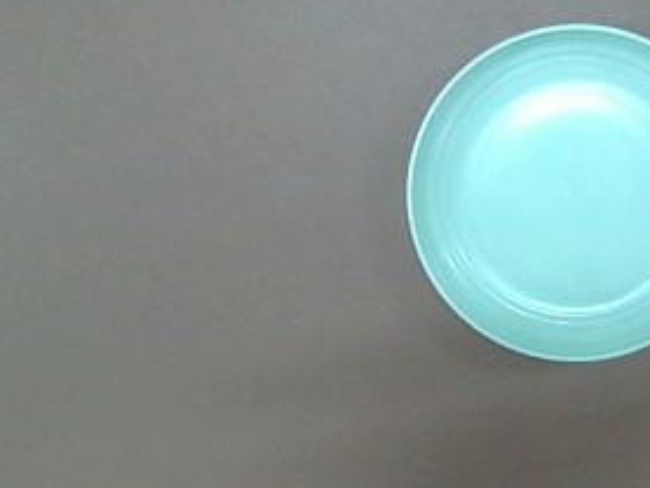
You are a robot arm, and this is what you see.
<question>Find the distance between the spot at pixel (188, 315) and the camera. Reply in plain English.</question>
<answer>Somewhere near 0.600 m.</answer>
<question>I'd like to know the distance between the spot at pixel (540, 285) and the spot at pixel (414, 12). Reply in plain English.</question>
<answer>Around 0.181 m.</answer>
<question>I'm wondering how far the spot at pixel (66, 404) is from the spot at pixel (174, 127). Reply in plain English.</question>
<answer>I get 0.193 m.</answer>
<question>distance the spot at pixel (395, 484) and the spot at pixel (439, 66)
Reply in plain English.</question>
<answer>Around 0.264 m.</answer>
